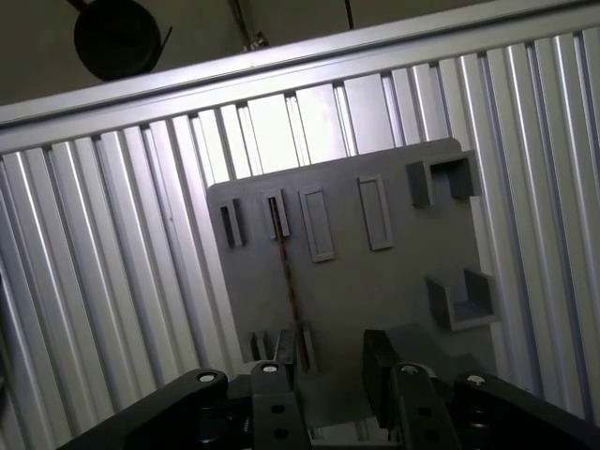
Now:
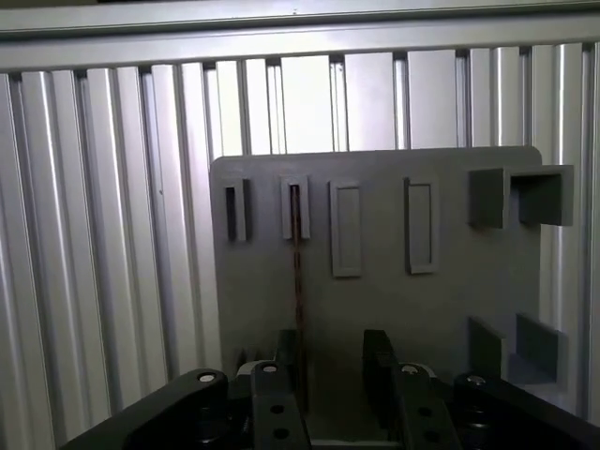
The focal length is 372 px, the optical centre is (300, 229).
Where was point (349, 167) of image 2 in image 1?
[311, 177]
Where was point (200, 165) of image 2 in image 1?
[198, 193]
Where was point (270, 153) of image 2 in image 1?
[250, 175]
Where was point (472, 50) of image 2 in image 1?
[393, 71]
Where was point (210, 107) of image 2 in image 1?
[198, 147]
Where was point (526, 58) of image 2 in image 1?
[437, 70]
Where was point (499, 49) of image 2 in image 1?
[413, 67]
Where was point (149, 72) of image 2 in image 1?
[148, 128]
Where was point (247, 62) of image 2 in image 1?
[222, 108]
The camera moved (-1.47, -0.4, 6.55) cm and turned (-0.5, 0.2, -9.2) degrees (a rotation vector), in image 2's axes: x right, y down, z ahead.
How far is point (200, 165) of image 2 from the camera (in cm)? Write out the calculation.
In image 1: (198, 193)
Lens distortion: small
With the camera's turn undone = (198, 193) rotated by (0.5, -0.2, 9.2) degrees = (204, 174)
Parallax in y = 174 − 165 = 9 px, too small to triangulate
Depth by eye ≈ 23.3 cm
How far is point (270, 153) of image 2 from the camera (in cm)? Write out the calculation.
In image 1: (250, 175)
Lens distortion: small
With the camera's turn undone = (250, 175) rotated by (0.5, -0.2, 9.2) degrees = (258, 164)
Parallax in x = 258 − 270 = -12 px
Pixels from centre = 258 − 300 = -42 px
Depth = (focal length × move right − pixels from centre × move ahead) ÷ parallax = (372 × (-1.47) − (-42) × 6.55) ÷ (-12) = (-546.84 − (-275.1)) ÷ (-12) = -271.74 ÷ (-12) = 22.6 cm
